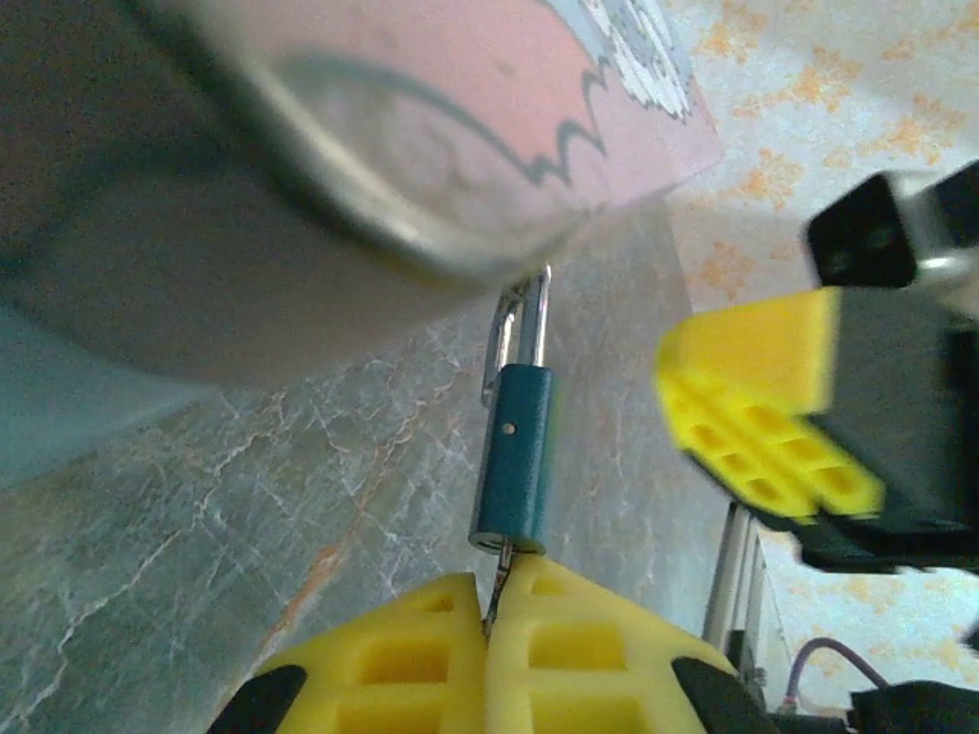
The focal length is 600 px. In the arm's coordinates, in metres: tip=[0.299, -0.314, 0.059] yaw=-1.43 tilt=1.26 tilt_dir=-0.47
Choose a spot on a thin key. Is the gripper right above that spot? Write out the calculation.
Thin key: pixel (500, 568)
Going straight down, the gripper lands at: (274, 603)
Error right in the picture ≈ -0.005 m (measured parallel to the ground, though from here the point appears right of the landing spot)
Error up in the picture ≈ 0.003 m
Picture right, in the arm's axes = (cos(yaw), sin(yaw)) = (cos(-1.43), sin(-1.43)) = (0.140, -0.990)
Picture up, in the arm's axes = (-sin(yaw), cos(yaw)) = (0.990, 0.140)
Move = error right × picture right + error up × picture up = -0.005 × (0.140, -0.990) + 0.003 × (0.990, 0.140) = (0.002, 0.005) m
Target = tip + move = (0.299, -0.314) + (0.002, 0.005) = (0.301, -0.309) m
Distance to move = √(0.002² + 0.005²) = 0.005 m
Lined up (within 0.02 m)? 0.005 < 0.02, so yes
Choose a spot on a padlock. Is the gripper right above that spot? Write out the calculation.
Padlock: pixel (511, 451)
Going straight down, the gripper lands at: (274, 603)
Error right in the picture ≈ -0.015 m (measured parallel to the ground, though from here the point appears right of the landing spot)
Error up in the picture ≈ 0.016 m
Picture right, in the arm's axes = (cos(yaw), sin(yaw)) = (cos(-1.43), sin(-1.43)) = (0.140, -0.990)
Picture up, in the arm's axes = (-sin(yaw), cos(yaw)) = (0.990, 0.140)
Move = error right × picture right + error up × picture up = -0.015 × (0.140, -0.990) + 0.016 × (0.990, 0.140) = (0.014, 0.017) m
Target = tip + move = (0.299, -0.314) + (0.014, 0.017) = (0.313, -0.297) m
Distance to move = √(0.014² + 0.017²) = 0.022 m
Lined up (within 0.02 m)? 0.022 ≥ 0.02, so no
